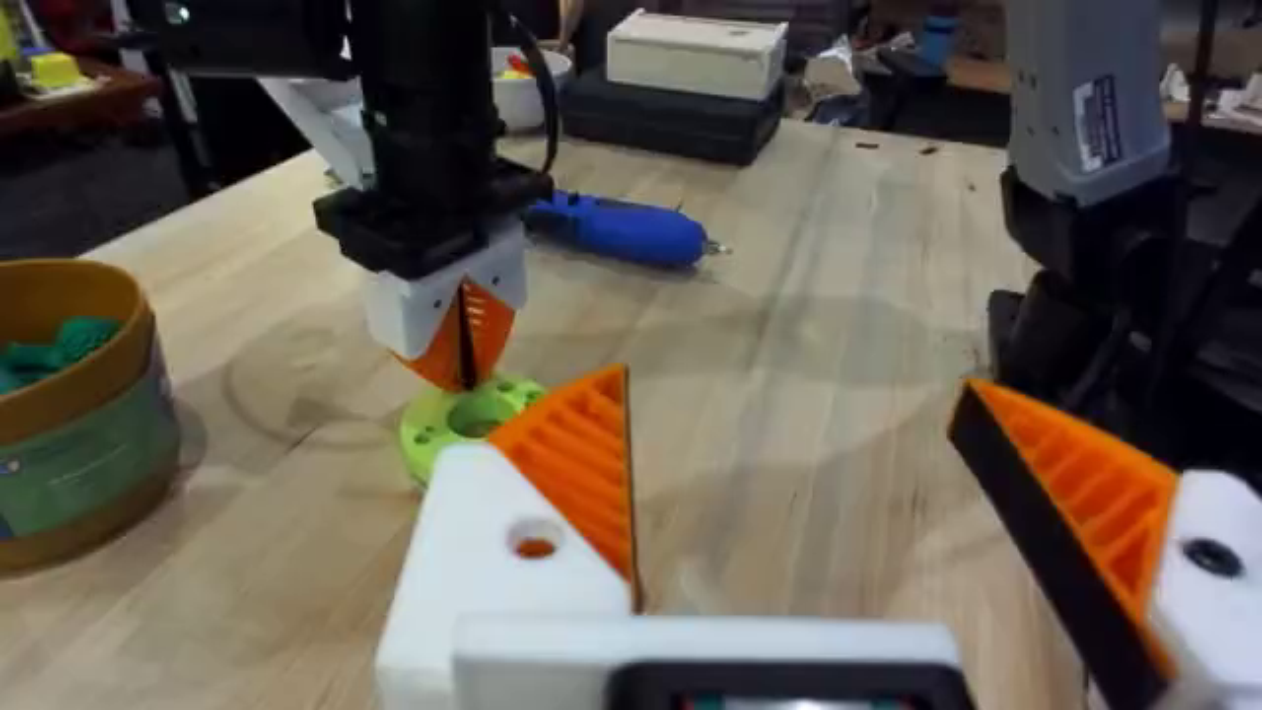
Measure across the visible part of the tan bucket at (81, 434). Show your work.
Actual span ≈ 14.7 cm
Edge pixels: (90, 261), (90, 549)
Span in the image = 549 - 261 = 288 px
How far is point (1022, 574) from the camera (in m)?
0.352
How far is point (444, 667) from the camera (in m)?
0.114
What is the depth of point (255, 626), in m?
0.315
